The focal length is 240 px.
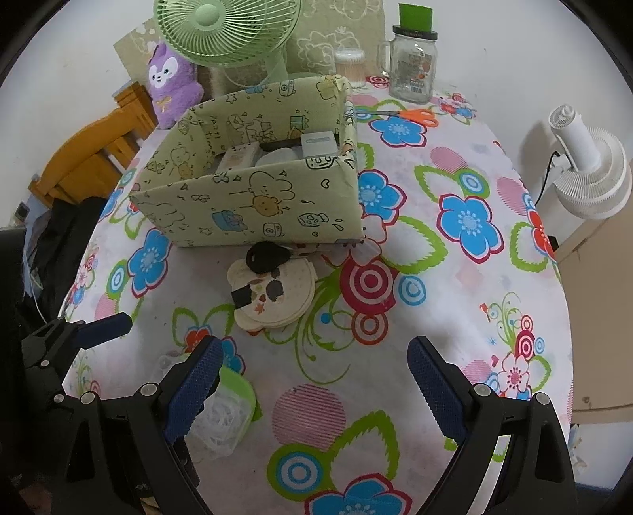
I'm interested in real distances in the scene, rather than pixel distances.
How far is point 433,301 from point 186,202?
218 millimetres

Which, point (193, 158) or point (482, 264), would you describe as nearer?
point (482, 264)

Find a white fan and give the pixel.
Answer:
(584, 174)

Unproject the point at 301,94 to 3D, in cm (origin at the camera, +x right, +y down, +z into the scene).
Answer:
(-1.4, -19.0, 21.1)

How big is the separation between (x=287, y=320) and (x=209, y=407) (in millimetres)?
95

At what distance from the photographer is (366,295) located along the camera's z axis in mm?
200

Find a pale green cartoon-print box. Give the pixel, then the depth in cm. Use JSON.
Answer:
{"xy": [254, 191], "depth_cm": 15.5}

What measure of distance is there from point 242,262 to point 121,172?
0.804 metres

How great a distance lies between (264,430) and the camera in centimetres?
16.4

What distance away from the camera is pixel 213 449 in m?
0.145

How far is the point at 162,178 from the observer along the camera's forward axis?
7.79 inches

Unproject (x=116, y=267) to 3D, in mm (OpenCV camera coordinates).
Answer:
(-281, -5, 261)

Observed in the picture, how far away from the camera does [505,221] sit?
209 mm

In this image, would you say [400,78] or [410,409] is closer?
[410,409]

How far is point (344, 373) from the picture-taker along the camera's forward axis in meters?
0.177

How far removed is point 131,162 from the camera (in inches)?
15.13

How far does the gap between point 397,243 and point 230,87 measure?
1.727 feet

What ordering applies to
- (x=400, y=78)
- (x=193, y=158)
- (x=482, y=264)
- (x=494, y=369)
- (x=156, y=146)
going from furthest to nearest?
(x=156, y=146), (x=400, y=78), (x=193, y=158), (x=482, y=264), (x=494, y=369)

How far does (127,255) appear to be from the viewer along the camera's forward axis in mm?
264
